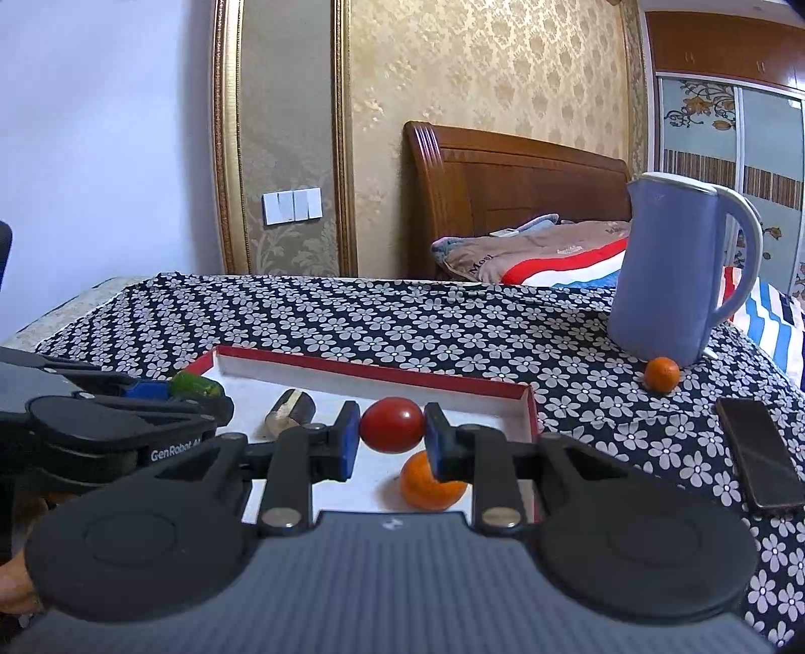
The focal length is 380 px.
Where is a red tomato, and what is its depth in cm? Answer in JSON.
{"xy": [392, 425], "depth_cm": 12.9}
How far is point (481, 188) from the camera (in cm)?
132.7
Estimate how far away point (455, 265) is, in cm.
112.6
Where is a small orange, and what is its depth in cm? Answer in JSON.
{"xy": [660, 376], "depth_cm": 32.8}
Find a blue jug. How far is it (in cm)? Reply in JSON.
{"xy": [666, 312], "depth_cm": 37.3}
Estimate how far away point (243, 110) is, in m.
0.86
